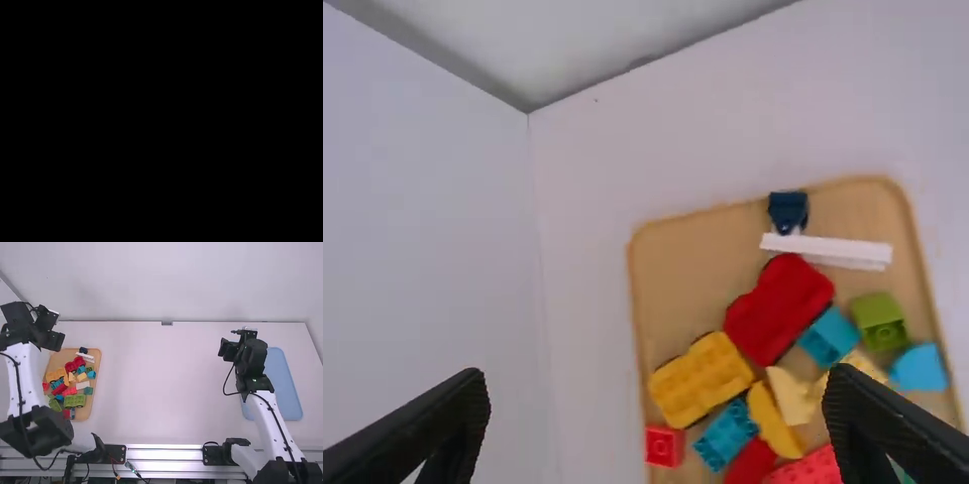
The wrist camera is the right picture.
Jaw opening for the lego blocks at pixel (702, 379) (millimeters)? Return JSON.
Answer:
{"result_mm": 53}
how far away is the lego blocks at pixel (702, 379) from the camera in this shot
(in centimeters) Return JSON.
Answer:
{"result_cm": 36}
